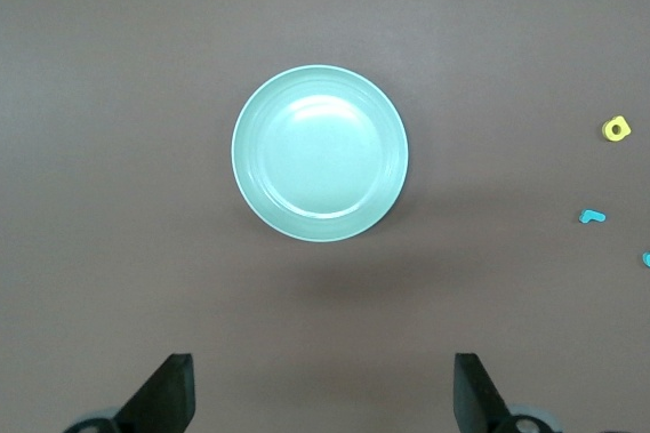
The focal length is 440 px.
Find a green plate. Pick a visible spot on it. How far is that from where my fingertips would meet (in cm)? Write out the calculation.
Where the fingertips would meet: at (325, 363), depth ≈ 16.4 cm
Green plate: at (320, 144), depth ≈ 51.2 cm
Forward = object depth - fingertip depth = 51.2 - 16.4 = 34.8 cm
Right of the fingertips ≈ -2.7 cm
Down from the fingertips ≈ -12.1 cm
Total distance = sqrt(forward^2 + right^2 + down^2) = sqrt(34.8^2 + (-2.7)^2 + (-12.1)^2) = 36.9 cm
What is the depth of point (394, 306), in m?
0.544
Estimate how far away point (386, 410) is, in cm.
56.6
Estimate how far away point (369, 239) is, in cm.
53.2
